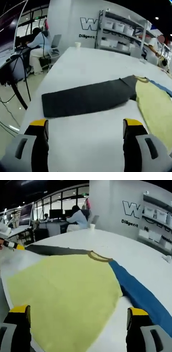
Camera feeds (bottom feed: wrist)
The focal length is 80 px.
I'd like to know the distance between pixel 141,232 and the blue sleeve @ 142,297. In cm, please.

Around 198.2 cm.

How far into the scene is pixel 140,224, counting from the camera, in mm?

Around 1911 mm.

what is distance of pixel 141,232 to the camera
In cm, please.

Around 158.7 cm.

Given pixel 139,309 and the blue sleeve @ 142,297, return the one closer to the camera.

Pixel 139,309.

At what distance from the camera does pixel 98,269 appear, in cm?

Around 33.8 cm.

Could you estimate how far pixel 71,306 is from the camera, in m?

Around 0.200 m.

